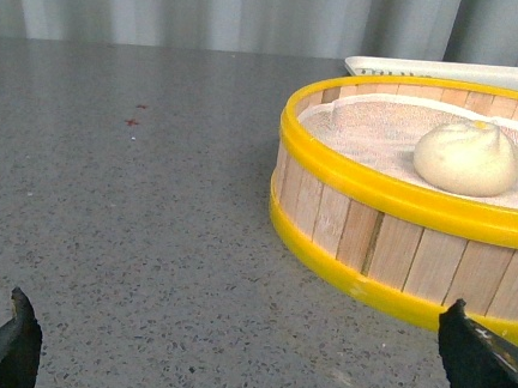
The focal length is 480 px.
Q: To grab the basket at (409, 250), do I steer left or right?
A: right
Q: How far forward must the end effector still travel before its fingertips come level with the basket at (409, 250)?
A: ~4.2 inches
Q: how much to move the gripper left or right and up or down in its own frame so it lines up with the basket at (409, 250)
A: 3.6 inches right, then 1.9 inches down
